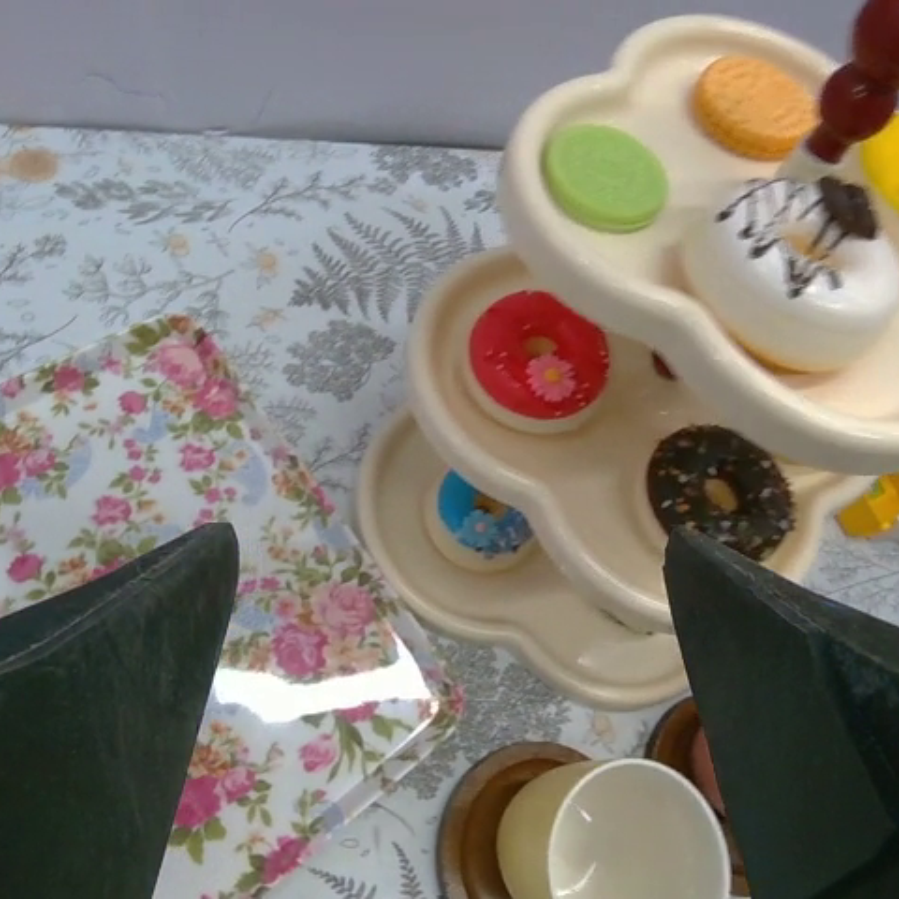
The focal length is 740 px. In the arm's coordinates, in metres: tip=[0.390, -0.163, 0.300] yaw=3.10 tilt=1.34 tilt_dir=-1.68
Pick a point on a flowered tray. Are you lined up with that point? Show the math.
Flowered tray: pixel (14, 497)
Where the gripper would land if it went straight down: (316, 711)
Error right in the image ≈ -0.169 m
Error up in the image ≈ 0.101 m
Image right, in the arm's axes = (cos(yaw), sin(yaw)) = (cos(3.10), sin(3.10)) = (-0.999, 0.042)
Image up, in the arm's axes = (-sin(yaw), cos(yaw)) = (-0.042, -0.999)
Move = error right · image right + error up · image up = -0.169 · (-0.999, 0.042) + 0.101 · (-0.042, -0.999) = (0.165, -0.108) m
Goal = tip + move = (0.390, -0.163) + (0.165, -0.108) = (0.555, -0.271) m
Distance to move = √(0.165² + (-0.108)²) = 0.197 m
Lined up (within 0.02 m)? 0.197 ≥ 0.02, so no
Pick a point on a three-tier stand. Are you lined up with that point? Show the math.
Three-tier stand: pixel (854, 435)
Where the gripper would land if it went straight down: (316, 711)
Error right in the image ≈ 0.123 m
Error up in the image ≈ 0.049 m
Image right, in the arm's axes = (cos(yaw), sin(yaw)) = (cos(3.10), sin(3.10)) = (-0.999, 0.042)
Image up, in the arm's axes = (-sin(yaw), cos(yaw)) = (-0.042, -0.999)
Move = error right · image right + error up · image up = 0.123 · (-0.999, 0.042) + 0.049 · (-0.042, -0.999) = (-0.125, -0.044) m
Goal = tip + move = (0.390, -0.163) + (-0.125, -0.044) = (0.265, -0.207) m
Distance to move = √((-0.125)² + (-0.044)²) = 0.133 m
Lined up (within 0.02 m)? 0.133 ≥ 0.02, so no
